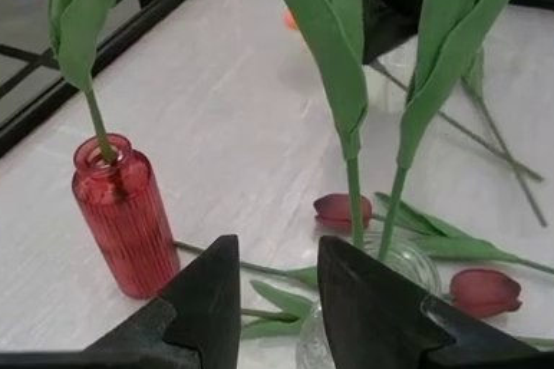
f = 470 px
> If you were moving the red vase instead, would you move it left or right, as the camera sees it, to put it dead centre?
Options: right | left
right
> Suppose the lens faces north horizontally: is the red vase more to the east or west of the image centre?
Options: west | east
west
